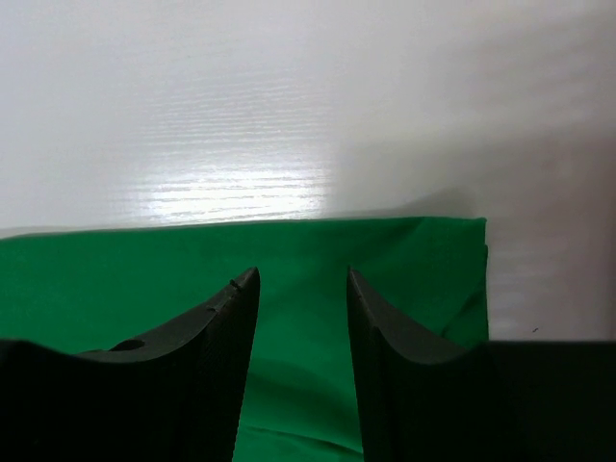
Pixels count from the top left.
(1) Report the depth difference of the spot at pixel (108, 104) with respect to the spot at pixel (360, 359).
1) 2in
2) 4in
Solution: 2) 4in
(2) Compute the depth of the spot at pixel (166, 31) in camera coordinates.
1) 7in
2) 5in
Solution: 1) 7in
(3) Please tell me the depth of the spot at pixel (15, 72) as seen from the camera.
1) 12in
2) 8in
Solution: 2) 8in
